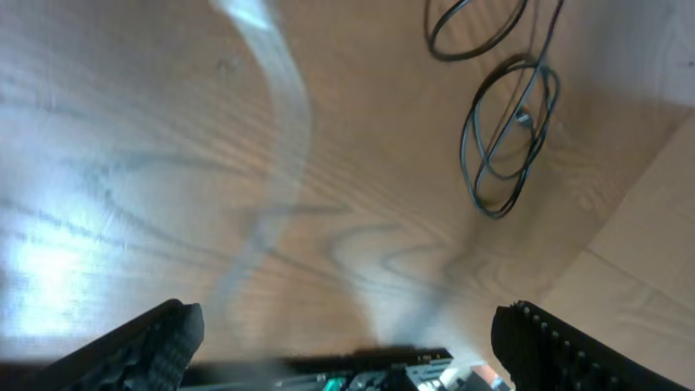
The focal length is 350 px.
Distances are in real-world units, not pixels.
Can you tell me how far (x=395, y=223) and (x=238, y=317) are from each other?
190 millimetres

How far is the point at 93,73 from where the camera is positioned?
18.5 cm

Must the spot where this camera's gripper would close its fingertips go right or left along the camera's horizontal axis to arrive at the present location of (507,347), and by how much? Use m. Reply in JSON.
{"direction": "right", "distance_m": 0.045}

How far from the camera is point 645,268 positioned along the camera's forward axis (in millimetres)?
807

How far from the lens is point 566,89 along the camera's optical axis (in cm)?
46.1

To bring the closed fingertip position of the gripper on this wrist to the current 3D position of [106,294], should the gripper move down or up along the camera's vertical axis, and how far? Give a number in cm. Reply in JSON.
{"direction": "down", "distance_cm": 3.7}

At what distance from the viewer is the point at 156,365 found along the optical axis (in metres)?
0.08

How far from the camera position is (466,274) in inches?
22.59

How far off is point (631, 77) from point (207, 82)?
25.30 inches

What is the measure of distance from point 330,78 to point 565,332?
0.23 m

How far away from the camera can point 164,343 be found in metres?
0.08

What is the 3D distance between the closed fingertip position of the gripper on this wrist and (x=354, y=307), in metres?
0.36

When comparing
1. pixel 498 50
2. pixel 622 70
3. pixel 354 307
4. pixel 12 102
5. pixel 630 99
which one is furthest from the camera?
pixel 630 99

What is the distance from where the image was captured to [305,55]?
9.62 inches

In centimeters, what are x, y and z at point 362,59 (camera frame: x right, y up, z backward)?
(0.9, 10.5, -27.0)

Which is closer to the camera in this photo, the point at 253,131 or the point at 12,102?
the point at 12,102

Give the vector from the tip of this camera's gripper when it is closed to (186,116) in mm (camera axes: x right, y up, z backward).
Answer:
(-102, 84, -126)

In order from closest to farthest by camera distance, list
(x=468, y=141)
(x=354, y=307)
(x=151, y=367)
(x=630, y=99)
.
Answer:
(x=151, y=367) → (x=468, y=141) → (x=354, y=307) → (x=630, y=99)

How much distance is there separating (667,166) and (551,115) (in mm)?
590

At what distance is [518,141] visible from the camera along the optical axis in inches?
18.06

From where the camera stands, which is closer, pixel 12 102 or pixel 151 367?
pixel 151 367

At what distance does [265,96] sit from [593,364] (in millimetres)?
229

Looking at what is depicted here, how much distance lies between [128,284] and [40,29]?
0.554 ft

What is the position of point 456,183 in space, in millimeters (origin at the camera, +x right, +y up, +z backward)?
(129, 16, -426)

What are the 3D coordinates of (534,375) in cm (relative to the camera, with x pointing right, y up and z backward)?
(4.4, -4.2, -8.3)

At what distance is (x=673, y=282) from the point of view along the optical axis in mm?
773

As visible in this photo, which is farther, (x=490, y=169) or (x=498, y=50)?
(x=490, y=169)
